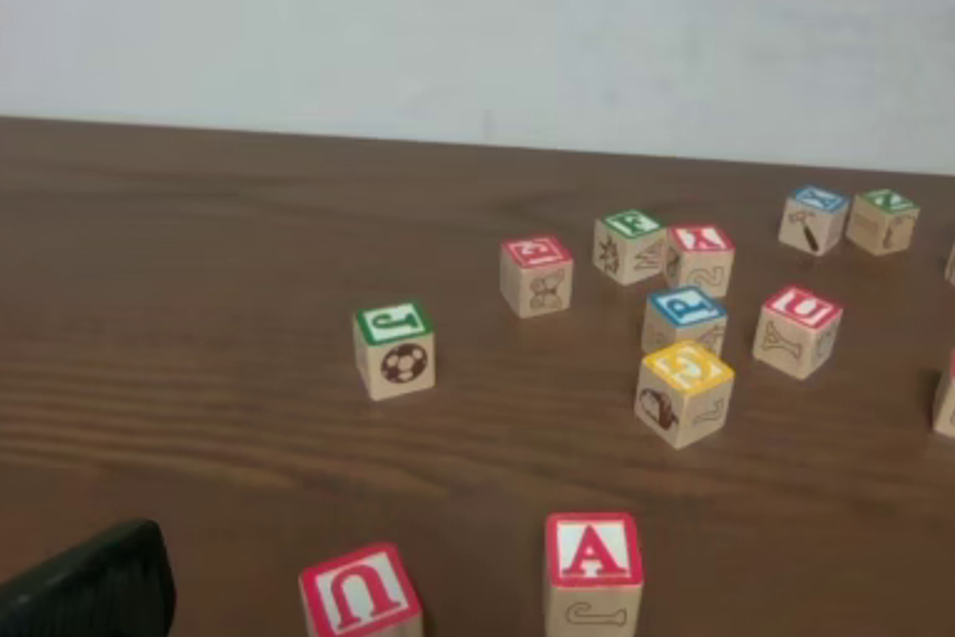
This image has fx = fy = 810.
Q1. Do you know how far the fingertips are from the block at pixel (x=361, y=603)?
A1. 16.9 centimeters

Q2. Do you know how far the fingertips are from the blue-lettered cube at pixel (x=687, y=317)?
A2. 28.9 centimeters

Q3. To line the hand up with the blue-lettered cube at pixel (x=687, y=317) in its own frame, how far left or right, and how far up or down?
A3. 5.8 centimeters to the right and 10.9 centimeters down

